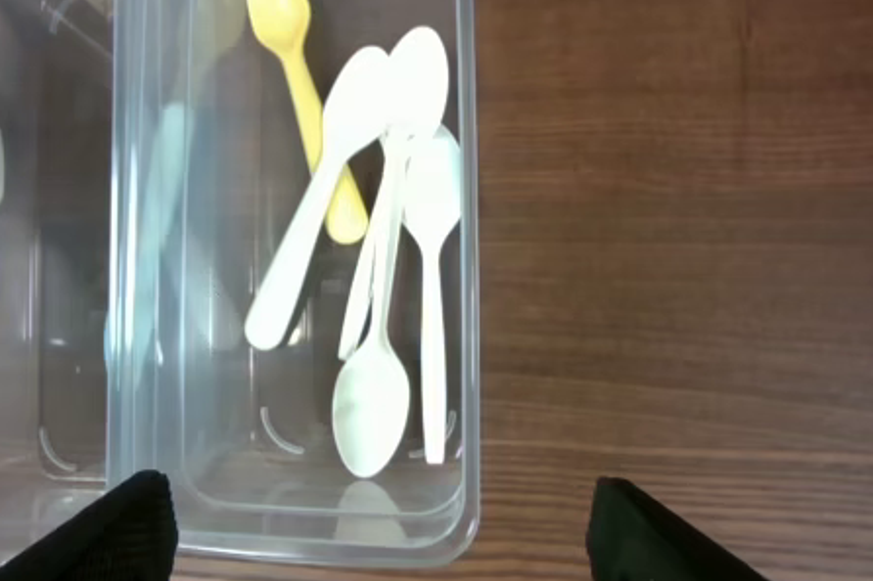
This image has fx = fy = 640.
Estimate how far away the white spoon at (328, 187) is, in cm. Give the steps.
Physical size: about 15.9 cm
Edge pixels: (269, 348), (380, 49)
Size in pixels = sqrt((380 - 269)^2 + (348 - 49)^2) = 319 px
Depth = focal length * physical size / size in pixels = 640 * 15.9 / 319 = 31.9 cm
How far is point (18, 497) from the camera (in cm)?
35.4
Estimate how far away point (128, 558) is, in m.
0.08
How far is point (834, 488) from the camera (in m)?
0.27
